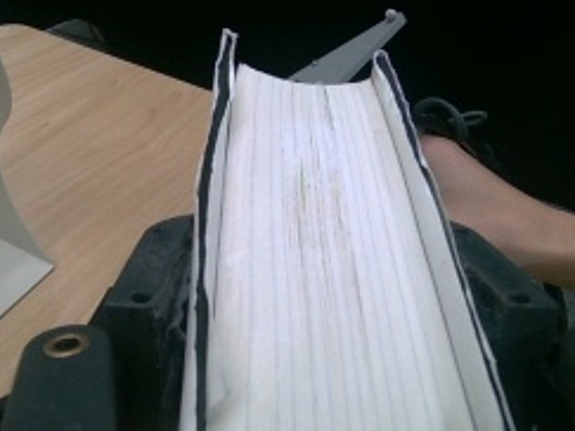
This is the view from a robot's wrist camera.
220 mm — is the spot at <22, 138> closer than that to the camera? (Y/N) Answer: N
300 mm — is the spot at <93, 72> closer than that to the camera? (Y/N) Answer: N
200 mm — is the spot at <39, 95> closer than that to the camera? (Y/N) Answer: N
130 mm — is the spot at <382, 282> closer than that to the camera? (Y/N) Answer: Y
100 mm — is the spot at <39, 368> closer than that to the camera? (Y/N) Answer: Y
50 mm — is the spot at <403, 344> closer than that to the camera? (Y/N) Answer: N
